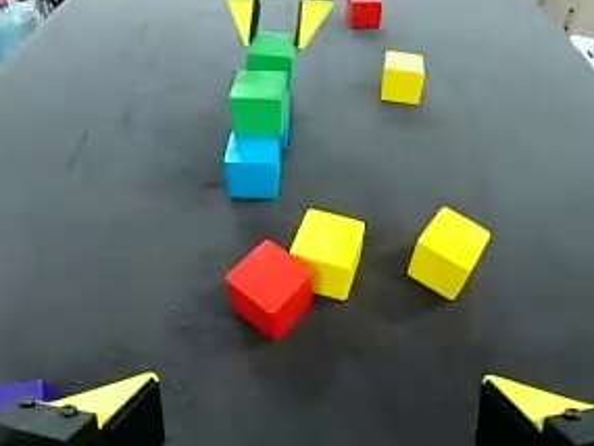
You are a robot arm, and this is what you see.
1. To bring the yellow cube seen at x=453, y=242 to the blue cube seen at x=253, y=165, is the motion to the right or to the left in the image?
left
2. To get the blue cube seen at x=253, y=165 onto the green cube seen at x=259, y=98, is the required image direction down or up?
up
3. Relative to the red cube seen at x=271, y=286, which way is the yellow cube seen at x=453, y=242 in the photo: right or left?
right
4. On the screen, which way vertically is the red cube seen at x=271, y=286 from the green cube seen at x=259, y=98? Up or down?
down
